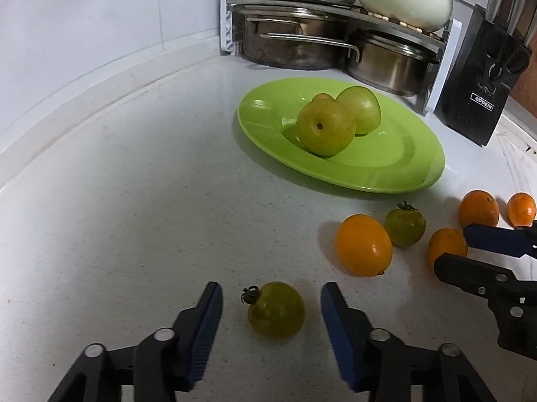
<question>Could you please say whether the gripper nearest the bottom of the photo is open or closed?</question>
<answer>The gripper is open, with a gap between its two fingers.</answer>
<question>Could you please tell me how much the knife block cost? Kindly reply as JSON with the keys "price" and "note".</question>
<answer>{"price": null, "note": "The price of the knife block can't be told from the photo."}</answer>
<question>Measure the width of the green tomato @ (277, 310) from the image. [millimetres] Leave out the unit.</question>
<answer>28</answer>
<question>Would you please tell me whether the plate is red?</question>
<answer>No, the plate is green.</answer>
